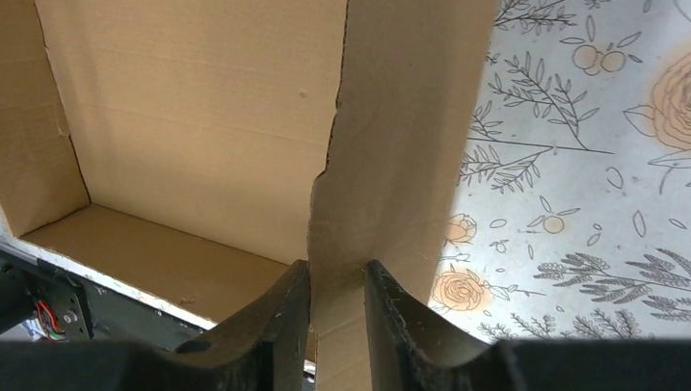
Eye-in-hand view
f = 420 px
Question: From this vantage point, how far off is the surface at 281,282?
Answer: 113 mm

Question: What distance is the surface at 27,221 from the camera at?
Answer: 289 mm

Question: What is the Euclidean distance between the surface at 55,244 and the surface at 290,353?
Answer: 276 mm

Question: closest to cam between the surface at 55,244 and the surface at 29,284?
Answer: the surface at 55,244

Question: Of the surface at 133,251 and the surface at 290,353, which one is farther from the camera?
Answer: the surface at 133,251

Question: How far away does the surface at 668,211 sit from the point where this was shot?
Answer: 181 mm

